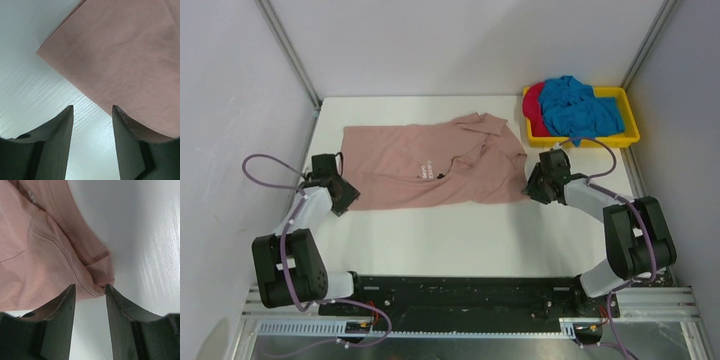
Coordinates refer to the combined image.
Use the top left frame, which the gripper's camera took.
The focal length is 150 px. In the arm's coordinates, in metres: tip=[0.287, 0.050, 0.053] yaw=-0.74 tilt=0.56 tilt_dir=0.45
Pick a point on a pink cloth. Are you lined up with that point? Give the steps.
Pink cloth: at (138, 63)
Where the gripper would land: (85, 94)
Offset right in the image ≈ 0.070 m
Offset up in the image ≈ 0.034 m
Image right, in the arm's axes = (cos(yaw), sin(yaw)) = (cos(-0.74), sin(-0.74)) = (0.738, -0.674)
Image up, in the arm's axes = (-sin(yaw), cos(yaw)) = (0.674, 0.738)
Move = offset right * image right + offset up * image up = 0.070 * (0.738, -0.674) + 0.034 * (0.674, 0.738) = (0.075, -0.022) m
New position = tip + move = (0.287, 0.050) + (0.075, -0.022) = (0.362, 0.028) m
Distance to move = sqrt(0.075^2 + (-0.022)^2) = 0.078 m
Lined up (within 0.02 m)? 0.078 >= 0.02, so no
